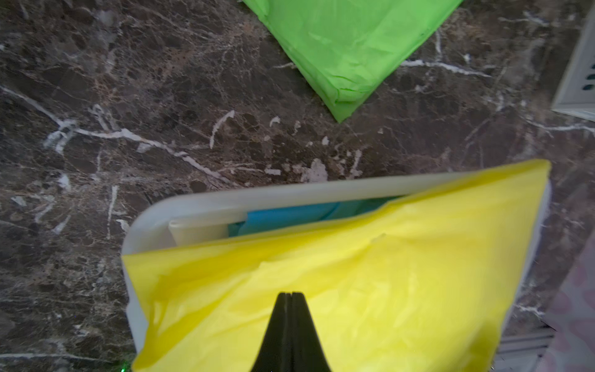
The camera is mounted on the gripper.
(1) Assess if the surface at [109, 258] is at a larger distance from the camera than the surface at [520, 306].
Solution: No.
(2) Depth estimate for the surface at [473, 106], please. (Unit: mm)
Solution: 273 millimetres or so.
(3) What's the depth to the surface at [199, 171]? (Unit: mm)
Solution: The surface at [199, 171] sits about 215 millimetres away.
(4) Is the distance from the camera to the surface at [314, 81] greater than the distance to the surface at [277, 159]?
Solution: No.
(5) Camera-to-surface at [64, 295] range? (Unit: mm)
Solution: I'd say 217 millimetres.
